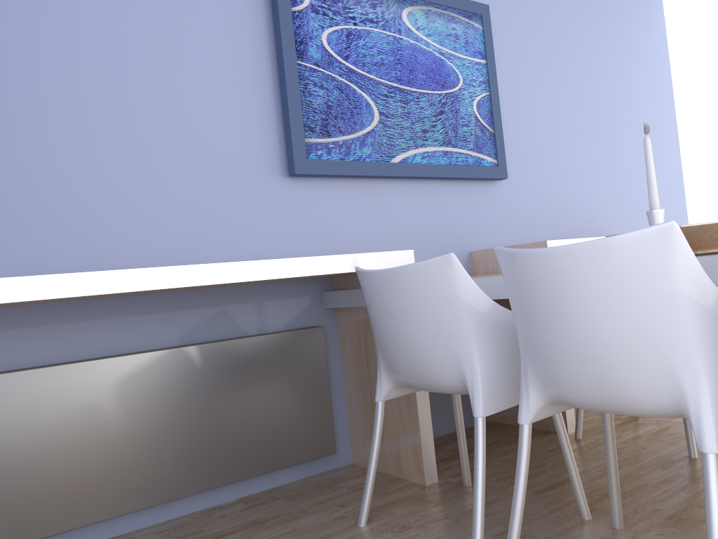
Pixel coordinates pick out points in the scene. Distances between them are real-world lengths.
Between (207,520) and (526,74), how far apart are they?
2761mm

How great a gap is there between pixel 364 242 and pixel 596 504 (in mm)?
1363

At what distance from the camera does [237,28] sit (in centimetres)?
243

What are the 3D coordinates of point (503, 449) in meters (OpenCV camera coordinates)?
(0.59, 0.74, 2.56)

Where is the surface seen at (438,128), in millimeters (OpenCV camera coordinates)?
(374, -665, 2925)

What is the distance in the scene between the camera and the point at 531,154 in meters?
3.42

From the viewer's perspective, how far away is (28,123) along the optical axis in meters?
1.98

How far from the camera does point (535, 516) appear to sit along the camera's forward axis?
6.02 ft

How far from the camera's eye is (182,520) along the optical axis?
83.2 inches

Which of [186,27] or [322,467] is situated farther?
[322,467]

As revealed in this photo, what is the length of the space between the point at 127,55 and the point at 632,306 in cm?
185

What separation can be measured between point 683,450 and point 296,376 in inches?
57.5

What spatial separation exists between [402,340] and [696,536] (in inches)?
35.6

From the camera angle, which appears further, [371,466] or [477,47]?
[477,47]

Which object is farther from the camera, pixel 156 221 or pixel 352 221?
pixel 352 221

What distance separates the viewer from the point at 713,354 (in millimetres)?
1159

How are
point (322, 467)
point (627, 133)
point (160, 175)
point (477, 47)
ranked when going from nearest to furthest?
point (160, 175)
point (322, 467)
point (477, 47)
point (627, 133)

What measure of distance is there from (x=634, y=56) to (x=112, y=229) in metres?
3.57

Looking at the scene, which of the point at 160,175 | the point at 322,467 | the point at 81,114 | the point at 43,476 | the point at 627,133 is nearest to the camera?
the point at 43,476

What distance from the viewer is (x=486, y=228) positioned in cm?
316

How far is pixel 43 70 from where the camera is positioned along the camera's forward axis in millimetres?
2016

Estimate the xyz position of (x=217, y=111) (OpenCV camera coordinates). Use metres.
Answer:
(-0.54, -0.60, 2.36)

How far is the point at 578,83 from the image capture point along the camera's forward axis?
372 cm
